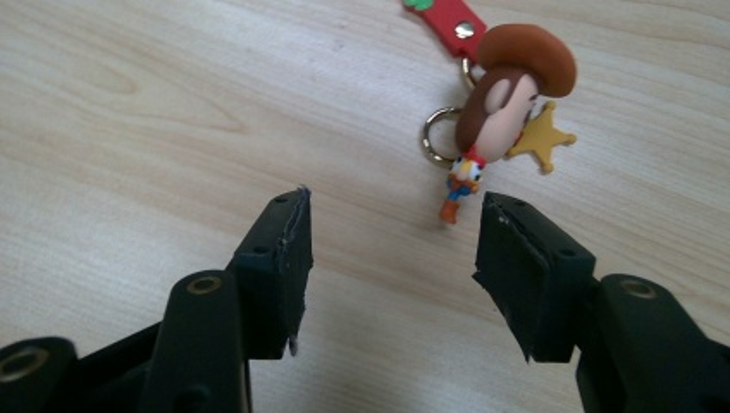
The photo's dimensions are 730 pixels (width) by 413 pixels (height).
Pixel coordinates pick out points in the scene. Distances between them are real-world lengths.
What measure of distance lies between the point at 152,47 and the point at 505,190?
158mm

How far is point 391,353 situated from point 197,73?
0.457 feet

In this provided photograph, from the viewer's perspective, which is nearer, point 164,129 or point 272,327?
point 272,327

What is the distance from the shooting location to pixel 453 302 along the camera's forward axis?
0.150 meters

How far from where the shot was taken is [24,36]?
0.506 feet

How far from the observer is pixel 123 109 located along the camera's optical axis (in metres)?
0.153

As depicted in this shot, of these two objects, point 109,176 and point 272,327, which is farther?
point 109,176

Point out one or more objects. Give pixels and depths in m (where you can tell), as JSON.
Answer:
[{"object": "cowboy figure keychain", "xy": [503, 95], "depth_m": 0.125}, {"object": "metal ring", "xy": [436, 133]}, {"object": "red strap", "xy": [448, 18], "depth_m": 0.154}]

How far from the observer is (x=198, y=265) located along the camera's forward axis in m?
0.148

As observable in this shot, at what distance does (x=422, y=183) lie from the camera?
15.3 cm

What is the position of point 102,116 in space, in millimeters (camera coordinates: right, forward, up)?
(-107, 152, 37)

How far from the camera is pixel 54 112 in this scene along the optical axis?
15.2 centimetres

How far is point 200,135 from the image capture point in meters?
0.153

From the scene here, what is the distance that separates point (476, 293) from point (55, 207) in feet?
0.564

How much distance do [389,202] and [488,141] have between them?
0.045m

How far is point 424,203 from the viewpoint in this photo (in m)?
0.153

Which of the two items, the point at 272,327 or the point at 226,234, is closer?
the point at 272,327

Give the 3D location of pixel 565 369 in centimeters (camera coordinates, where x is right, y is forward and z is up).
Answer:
(8.1, 14.9, -6.5)
